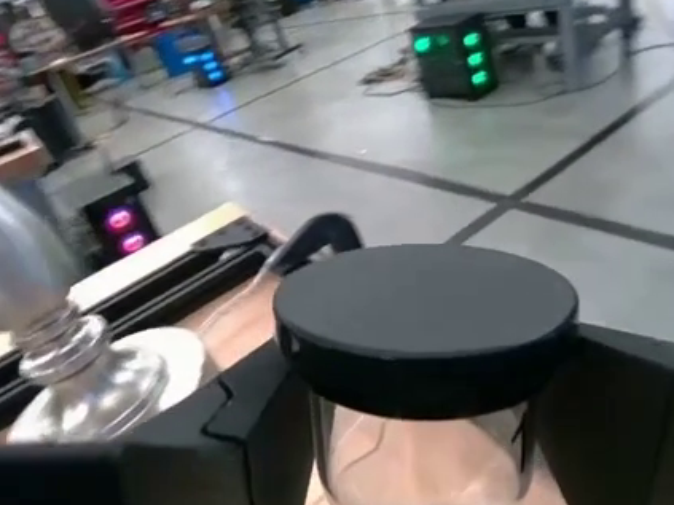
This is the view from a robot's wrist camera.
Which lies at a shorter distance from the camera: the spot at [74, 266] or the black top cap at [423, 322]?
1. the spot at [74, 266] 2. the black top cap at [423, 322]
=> 2
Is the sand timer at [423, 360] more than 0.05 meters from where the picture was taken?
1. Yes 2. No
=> 1
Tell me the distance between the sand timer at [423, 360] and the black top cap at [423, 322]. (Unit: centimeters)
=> 0.9 centimeters
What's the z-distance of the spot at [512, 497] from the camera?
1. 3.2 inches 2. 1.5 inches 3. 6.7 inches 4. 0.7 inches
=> 1
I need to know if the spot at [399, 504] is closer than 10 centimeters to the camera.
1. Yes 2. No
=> 1
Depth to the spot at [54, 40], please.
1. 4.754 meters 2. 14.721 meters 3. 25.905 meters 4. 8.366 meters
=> 1
